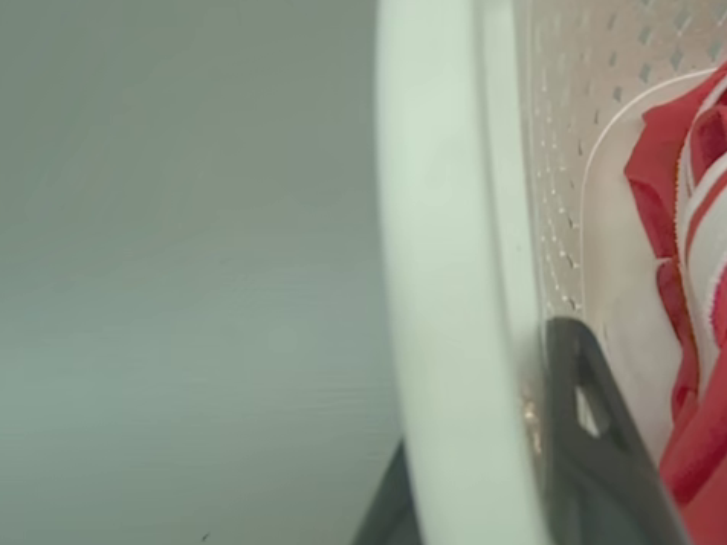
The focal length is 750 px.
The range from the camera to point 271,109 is 40.1 cm.
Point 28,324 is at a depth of 39.1 cm.
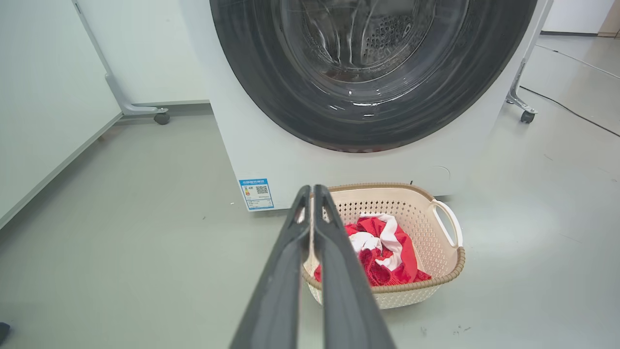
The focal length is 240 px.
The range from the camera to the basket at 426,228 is 52.0 cm.
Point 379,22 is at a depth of 41.3 cm.
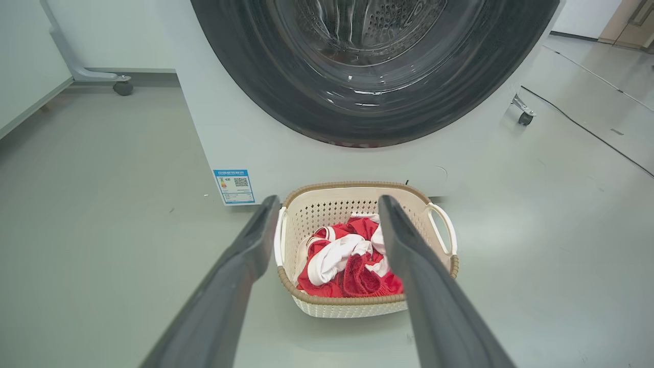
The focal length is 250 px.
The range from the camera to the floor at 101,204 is 64.0 cm.
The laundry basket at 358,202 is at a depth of 54.5 cm.
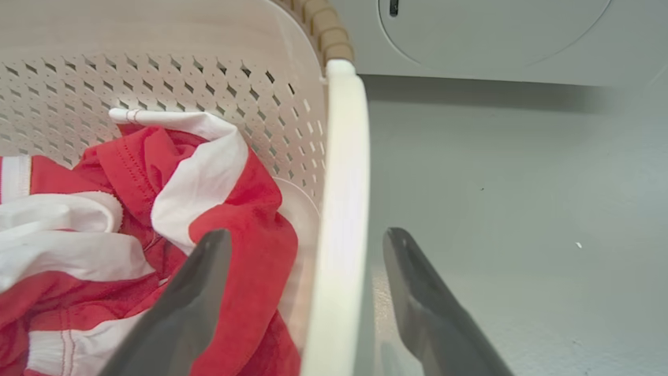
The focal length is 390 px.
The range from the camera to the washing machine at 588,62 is 26.5 cm.
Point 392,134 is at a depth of 27.9 cm.
